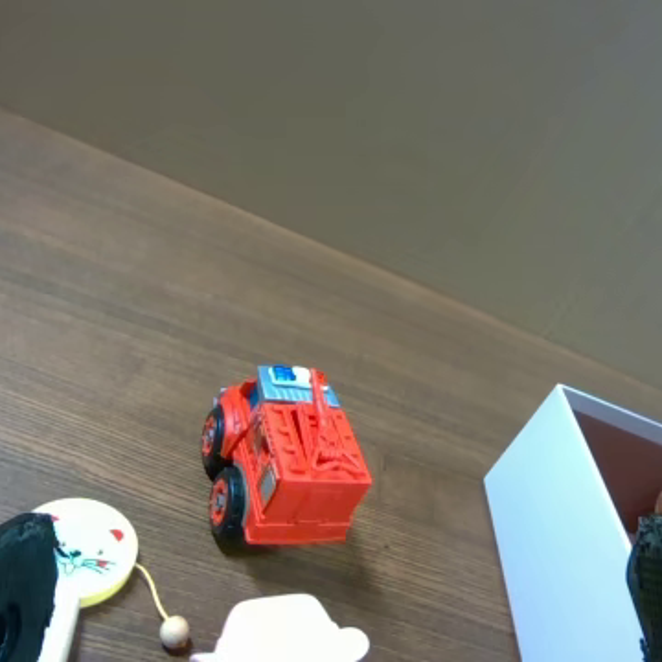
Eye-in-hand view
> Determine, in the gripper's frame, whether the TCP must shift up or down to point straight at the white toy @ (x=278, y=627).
Down
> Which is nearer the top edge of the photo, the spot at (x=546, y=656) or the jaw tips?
The jaw tips
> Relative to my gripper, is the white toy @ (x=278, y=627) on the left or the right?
Left
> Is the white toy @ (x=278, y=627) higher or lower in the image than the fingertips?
Lower
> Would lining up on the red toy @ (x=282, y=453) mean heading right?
No
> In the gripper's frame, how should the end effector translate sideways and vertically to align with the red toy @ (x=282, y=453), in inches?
1.1 inches left; 3.5 inches down
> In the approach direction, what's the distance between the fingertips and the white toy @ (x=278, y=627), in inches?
3.1 inches
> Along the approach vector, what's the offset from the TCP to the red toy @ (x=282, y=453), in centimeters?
13.9 centimeters
